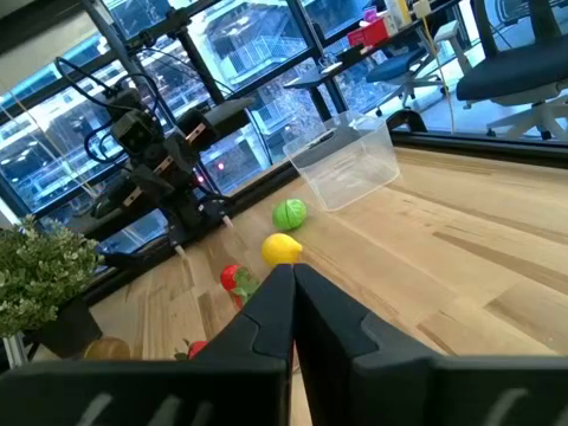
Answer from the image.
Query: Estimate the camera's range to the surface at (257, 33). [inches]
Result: 114.8 in
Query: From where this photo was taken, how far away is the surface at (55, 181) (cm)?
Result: 286.4 cm
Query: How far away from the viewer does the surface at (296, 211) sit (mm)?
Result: 592 mm
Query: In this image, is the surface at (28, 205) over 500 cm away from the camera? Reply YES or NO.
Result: NO
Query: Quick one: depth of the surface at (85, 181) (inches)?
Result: 114.5 in
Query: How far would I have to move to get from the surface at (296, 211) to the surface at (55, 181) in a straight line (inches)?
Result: 114.5 in
